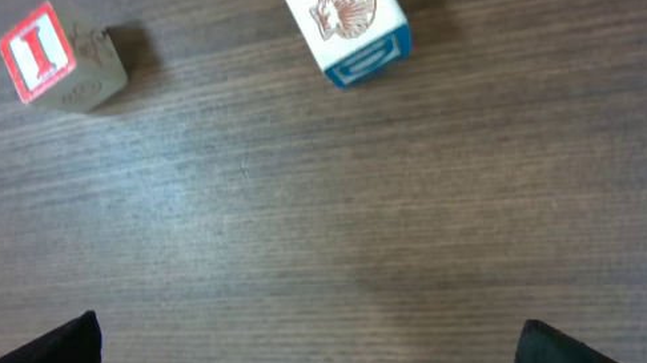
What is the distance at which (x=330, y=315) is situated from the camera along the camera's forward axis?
0.17m

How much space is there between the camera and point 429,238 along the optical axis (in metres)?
0.16

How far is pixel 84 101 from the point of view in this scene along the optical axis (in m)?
0.18

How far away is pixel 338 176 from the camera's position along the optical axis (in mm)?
165

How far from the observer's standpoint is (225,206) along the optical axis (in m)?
0.18

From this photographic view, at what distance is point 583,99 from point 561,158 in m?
0.02

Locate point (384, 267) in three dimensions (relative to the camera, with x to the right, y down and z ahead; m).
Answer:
(0.022, 0.032, 0.161)

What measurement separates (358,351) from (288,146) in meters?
0.08

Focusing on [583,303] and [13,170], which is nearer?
[583,303]

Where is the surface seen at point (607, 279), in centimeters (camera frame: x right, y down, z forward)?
(9.3, 3.2, 14.4)

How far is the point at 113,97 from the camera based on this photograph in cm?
18.9

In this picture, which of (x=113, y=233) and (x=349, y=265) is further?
(x=113, y=233)

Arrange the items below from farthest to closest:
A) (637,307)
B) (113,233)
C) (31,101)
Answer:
(113,233) → (31,101) → (637,307)

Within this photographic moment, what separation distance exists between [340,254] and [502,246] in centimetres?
5.8

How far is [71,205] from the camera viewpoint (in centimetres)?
19.4

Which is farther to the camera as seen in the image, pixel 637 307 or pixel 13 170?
pixel 13 170

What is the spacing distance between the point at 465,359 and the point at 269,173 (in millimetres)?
99

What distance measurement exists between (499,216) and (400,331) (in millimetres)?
55

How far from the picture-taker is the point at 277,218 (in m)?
0.17

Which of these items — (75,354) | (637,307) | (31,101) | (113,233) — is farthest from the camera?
(113,233)

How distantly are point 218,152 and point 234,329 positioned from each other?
0.07 meters

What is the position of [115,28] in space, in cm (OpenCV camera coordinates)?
(-9.3, -6.9, 18.9)

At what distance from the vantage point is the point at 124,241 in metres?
0.19
